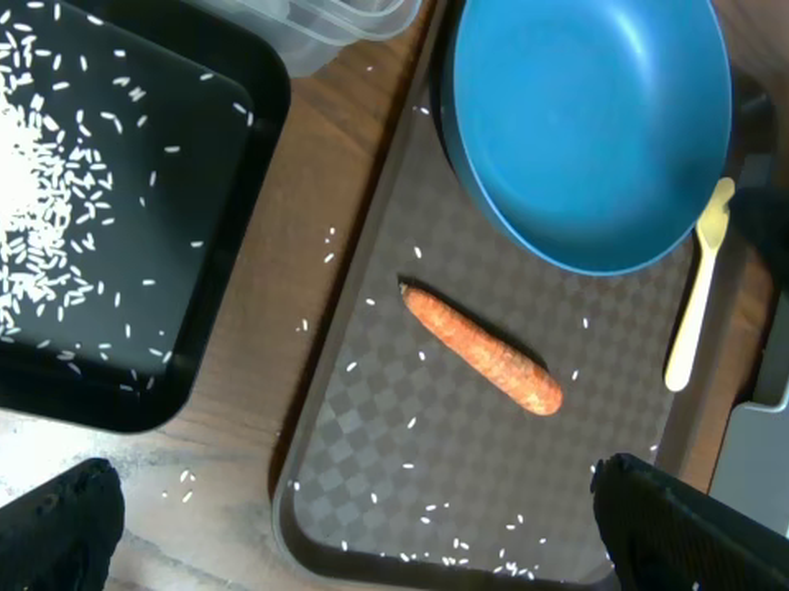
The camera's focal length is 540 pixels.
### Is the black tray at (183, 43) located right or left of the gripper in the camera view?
Left

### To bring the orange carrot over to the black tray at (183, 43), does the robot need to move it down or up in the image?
Up

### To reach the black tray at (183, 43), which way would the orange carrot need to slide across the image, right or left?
Left

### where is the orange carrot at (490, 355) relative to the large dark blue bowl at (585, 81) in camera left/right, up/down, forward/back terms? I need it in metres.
Left by 0.069 m, down by 0.177 m, back by 0.021 m

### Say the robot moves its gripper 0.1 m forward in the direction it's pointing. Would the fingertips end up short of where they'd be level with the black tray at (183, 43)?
Yes

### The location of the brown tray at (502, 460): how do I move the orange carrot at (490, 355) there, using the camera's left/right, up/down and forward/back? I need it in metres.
Right by 0.013 m, down by 0.071 m, forward by 0.022 m

